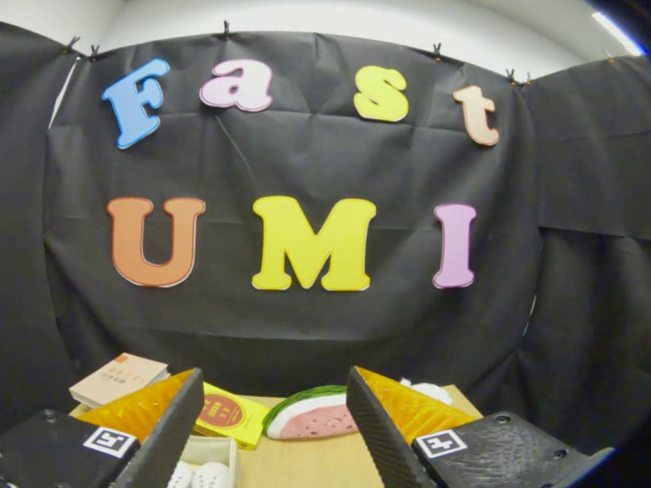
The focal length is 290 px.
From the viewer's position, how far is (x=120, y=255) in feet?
2.337

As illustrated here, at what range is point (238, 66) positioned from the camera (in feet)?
2.456

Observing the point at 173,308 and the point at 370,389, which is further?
the point at 173,308

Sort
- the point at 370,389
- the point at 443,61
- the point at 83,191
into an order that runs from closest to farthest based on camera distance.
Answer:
the point at 370,389 → the point at 83,191 → the point at 443,61

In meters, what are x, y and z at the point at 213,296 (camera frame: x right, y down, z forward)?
(-0.311, 0.171, 0.764)

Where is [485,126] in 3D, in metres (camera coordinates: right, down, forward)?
(0.621, -0.501, 0.884)

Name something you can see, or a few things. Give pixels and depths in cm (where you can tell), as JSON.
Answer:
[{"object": "wooden table", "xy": [314, 485]}, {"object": "yellow packet", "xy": [233, 415], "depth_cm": 53.4}, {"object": "watermelon-slice toy", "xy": [314, 412], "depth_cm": 53.4}, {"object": "tan book", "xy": [119, 378], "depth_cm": 50.6}, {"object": "small cream storage box", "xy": [231, 485]}]

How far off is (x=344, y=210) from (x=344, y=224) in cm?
4.7

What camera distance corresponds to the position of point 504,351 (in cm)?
92.5

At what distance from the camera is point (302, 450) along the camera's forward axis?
491 mm

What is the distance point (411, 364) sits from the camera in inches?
34.34

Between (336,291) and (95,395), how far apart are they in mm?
719

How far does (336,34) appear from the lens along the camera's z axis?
0.801m

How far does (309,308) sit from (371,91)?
806mm

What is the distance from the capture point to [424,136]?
33.61 inches

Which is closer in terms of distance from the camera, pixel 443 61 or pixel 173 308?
pixel 173 308

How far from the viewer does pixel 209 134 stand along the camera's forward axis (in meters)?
0.752

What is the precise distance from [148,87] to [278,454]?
1.268 metres
